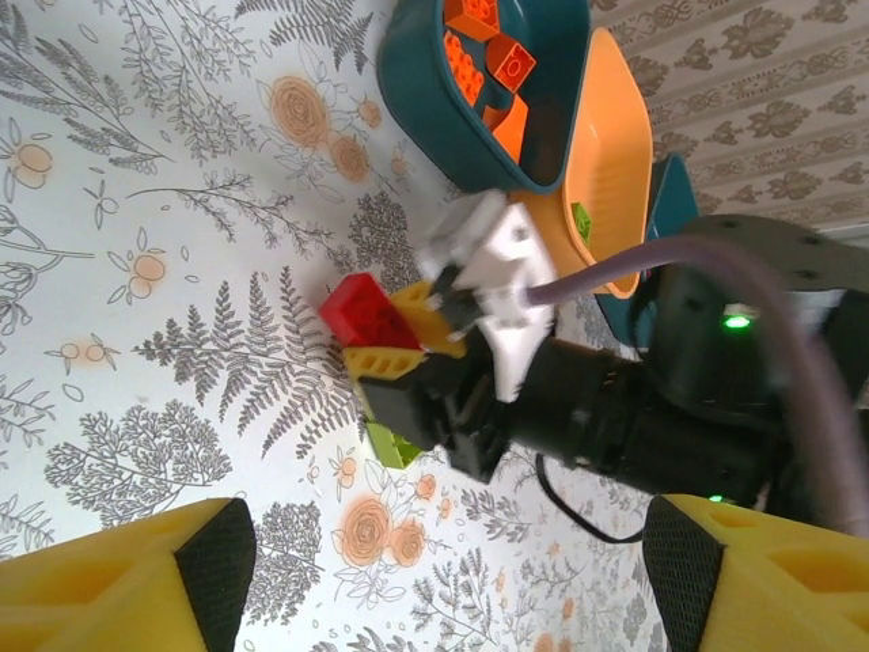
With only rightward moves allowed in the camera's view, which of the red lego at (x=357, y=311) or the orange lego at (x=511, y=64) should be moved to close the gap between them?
The red lego
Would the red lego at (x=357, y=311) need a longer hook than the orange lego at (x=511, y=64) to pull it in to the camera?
No
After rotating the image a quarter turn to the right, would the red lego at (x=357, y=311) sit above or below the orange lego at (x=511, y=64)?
Above
